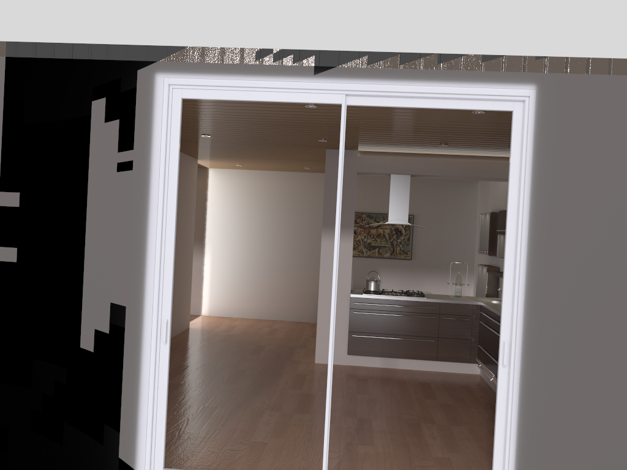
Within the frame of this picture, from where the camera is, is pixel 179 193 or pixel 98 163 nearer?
pixel 98 163

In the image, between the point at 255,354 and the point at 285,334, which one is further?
the point at 285,334

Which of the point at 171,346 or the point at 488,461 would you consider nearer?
the point at 488,461

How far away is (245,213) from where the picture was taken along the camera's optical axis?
9876 millimetres

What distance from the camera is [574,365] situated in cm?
327

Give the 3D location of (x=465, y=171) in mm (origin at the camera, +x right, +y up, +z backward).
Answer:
(1876, 781, -6694)

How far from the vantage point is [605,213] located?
325 cm

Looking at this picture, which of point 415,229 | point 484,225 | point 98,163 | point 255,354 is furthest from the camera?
point 415,229

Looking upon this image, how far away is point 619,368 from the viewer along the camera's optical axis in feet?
10.7

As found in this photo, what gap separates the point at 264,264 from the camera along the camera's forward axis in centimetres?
986

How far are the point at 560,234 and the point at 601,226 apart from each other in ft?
0.80

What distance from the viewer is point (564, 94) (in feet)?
10.7

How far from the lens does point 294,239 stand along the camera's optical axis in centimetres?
981

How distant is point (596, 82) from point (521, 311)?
4.72 ft

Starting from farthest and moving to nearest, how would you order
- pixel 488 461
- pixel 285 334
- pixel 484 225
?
pixel 285 334
pixel 484 225
pixel 488 461

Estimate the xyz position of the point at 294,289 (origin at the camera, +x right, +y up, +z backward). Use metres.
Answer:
(-0.34, -0.98, -9.82)

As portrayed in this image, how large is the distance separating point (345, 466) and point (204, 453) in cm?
104

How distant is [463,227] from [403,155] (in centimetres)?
332

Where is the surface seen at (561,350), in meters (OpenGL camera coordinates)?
(1.50, -0.70, -3.27)

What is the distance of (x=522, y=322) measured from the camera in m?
3.29

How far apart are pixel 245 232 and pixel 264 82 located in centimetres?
660

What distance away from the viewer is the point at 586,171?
3256 millimetres

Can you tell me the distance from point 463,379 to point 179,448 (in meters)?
3.65
